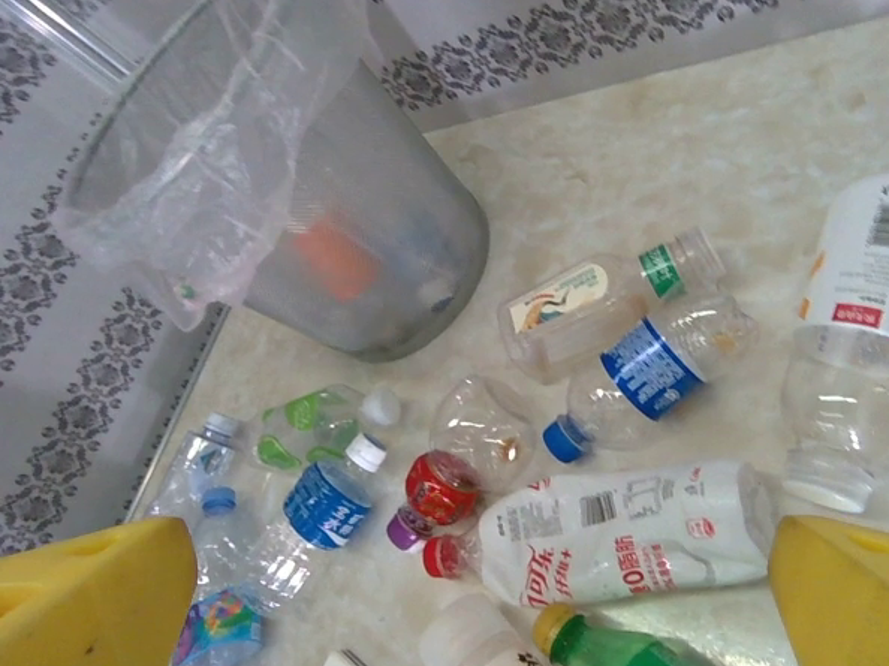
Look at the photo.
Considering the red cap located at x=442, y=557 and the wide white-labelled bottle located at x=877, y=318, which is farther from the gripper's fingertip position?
The red cap.

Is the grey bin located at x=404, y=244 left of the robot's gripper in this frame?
Yes.

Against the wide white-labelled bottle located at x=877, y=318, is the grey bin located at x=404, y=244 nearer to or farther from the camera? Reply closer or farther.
Farther.

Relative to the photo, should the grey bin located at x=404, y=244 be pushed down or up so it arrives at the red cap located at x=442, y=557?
Down.

